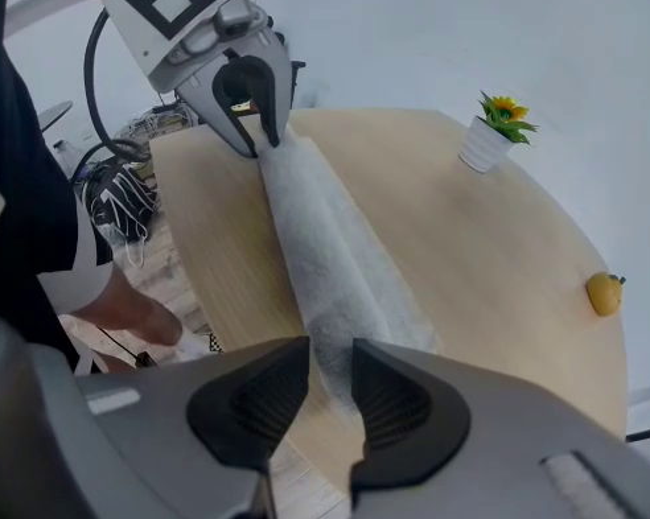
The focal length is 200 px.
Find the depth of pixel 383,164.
Pixel 383,164 has a depth from the camera of 10.6 in.
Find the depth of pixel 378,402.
Pixel 378,402 has a depth from the camera of 3.0 in.
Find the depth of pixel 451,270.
Pixel 451,270 has a depth from the camera of 7.3 in.
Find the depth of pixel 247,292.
Pixel 247,292 has a depth from the camera of 5.5 in.
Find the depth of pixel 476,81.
Pixel 476,81 has a depth from the camera of 19.1 in.
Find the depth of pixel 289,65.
Pixel 289,65 has a depth from the camera of 5.3 in.
